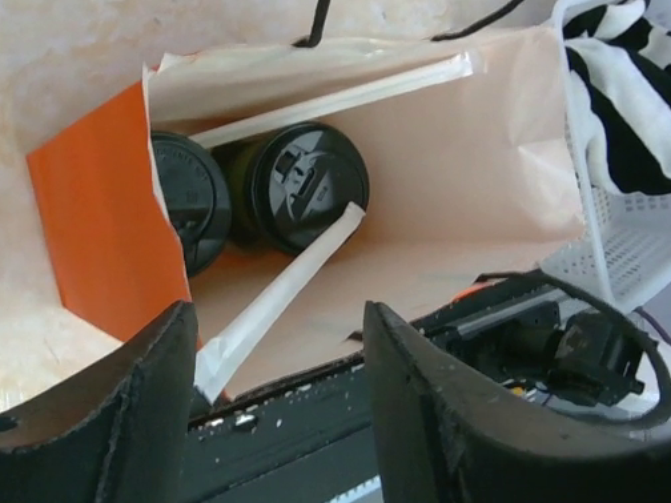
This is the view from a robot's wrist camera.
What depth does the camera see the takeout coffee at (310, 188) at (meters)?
0.371 m
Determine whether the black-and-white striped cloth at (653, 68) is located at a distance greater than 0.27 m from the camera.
Yes
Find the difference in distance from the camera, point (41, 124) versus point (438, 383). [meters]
0.294 m
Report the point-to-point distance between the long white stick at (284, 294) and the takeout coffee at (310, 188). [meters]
0.150 m
